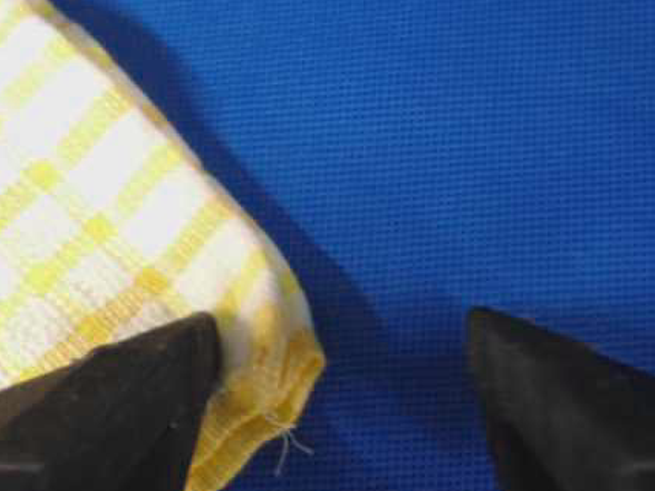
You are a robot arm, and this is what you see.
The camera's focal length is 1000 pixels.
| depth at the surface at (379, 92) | 0.182 metres |
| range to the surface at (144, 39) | 0.193 metres |
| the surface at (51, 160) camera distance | 0.176 metres |
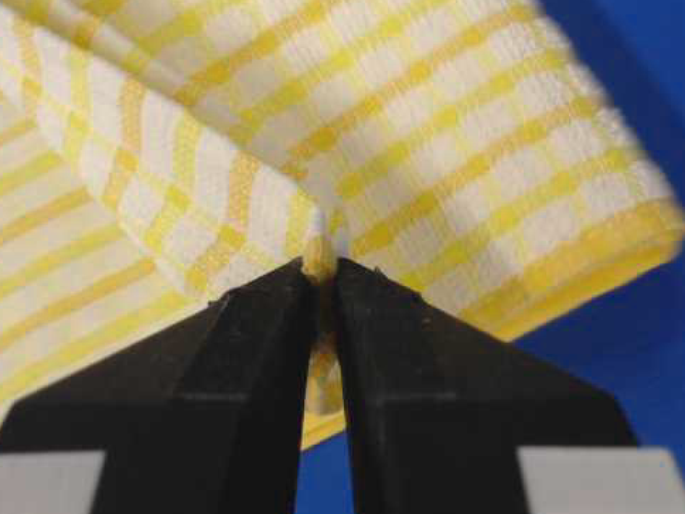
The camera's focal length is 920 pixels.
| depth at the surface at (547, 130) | 0.218 metres |
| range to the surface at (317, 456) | 0.215 metres |
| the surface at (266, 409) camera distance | 0.096 metres |
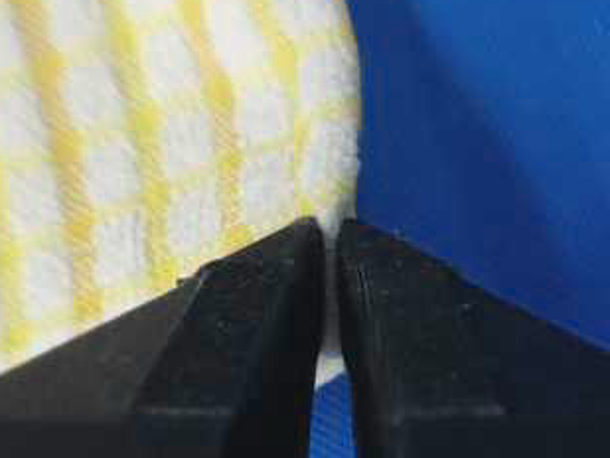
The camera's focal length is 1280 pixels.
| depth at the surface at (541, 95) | 0.192 metres |
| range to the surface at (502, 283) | 0.190 metres |
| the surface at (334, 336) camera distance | 0.150 metres |
